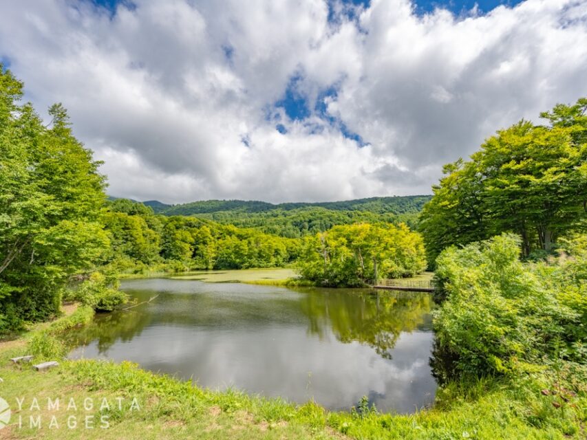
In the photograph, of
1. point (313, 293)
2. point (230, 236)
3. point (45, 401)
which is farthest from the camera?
point (230, 236)

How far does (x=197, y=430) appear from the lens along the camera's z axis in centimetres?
451

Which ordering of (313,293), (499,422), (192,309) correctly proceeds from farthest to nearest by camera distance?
(313,293), (192,309), (499,422)

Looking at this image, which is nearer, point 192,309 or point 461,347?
point 461,347

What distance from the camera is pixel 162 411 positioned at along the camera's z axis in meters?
4.99

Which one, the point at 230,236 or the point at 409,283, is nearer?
the point at 409,283

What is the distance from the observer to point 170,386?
6112 millimetres

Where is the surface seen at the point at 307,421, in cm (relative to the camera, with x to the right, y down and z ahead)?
(27, 394, 508)

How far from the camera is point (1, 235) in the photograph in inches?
398

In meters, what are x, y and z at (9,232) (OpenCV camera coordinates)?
(-10.78, 0.47, 10.08)

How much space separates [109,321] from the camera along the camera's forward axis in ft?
52.9

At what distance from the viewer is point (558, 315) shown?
19.3ft

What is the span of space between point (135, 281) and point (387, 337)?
129 ft

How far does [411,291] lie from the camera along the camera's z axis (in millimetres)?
27131

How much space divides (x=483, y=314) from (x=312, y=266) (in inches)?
1160

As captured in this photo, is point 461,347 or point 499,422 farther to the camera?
point 461,347

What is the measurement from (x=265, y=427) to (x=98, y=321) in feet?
53.2

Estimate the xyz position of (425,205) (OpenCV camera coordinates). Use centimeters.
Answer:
(1223, -135, 2386)

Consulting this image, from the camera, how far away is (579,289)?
6.31 metres

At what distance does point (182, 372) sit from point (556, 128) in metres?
22.4

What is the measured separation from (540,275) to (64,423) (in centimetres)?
1201

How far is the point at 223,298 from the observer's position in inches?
977

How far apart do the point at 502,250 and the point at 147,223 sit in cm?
8121
